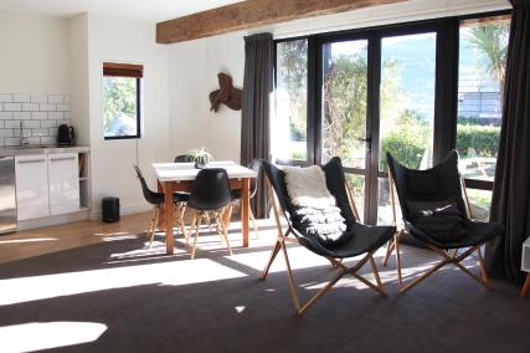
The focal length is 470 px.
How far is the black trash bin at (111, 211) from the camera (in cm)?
566.0
